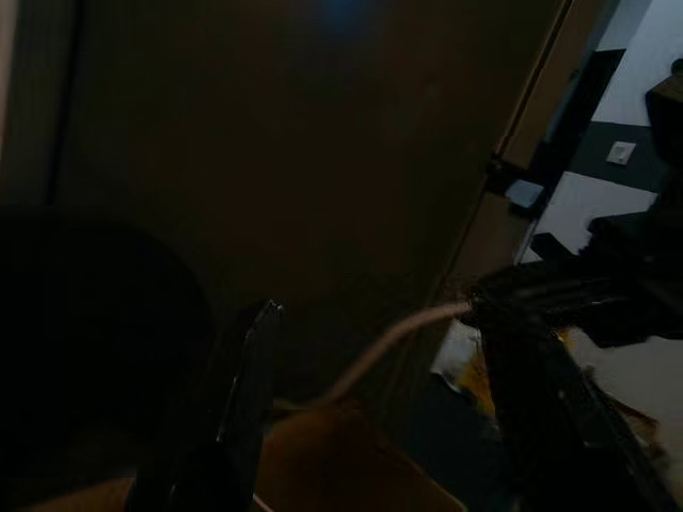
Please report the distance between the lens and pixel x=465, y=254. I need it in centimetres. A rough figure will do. Around 63 cm.
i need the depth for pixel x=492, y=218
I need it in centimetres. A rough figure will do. 61 cm.
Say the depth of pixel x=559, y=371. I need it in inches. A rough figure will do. Close to 3 in.
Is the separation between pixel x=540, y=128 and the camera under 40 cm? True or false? False
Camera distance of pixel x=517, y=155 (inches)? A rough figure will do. 23 in.
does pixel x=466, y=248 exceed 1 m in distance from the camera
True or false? False
